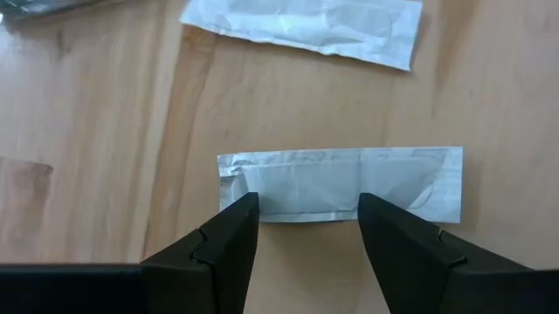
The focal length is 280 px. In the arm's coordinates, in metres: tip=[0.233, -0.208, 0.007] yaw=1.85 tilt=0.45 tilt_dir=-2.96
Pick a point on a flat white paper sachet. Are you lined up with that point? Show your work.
Flat white paper sachet: pixel (345, 182)
Spot straight below the gripper: (307, 208)
Offset right in the image ≈ 0.014 m
Offset up in the image ≈ 0.010 m
Image right, in the arm's axes = (cos(yaw), sin(yaw)) = (cos(1.85), sin(1.85)) = (-0.276, 0.961)
Image up, in the arm's axes = (-sin(yaw), cos(yaw)) = (-0.961, -0.276)
Move = offset right × image right + offset up × image up = 0.014 × (-0.276, 0.961) + 0.010 × (-0.961, -0.276) = (-0.013, 0.011) m
New position = tip + move = (0.233, -0.208) + (-0.013, 0.011) = (0.220, -0.197) m
Length of the move = √((-0.013)² + 0.011²) = 0.017 m
Lined up (within 0.02 m)? 0.017 < 0.02, so yes
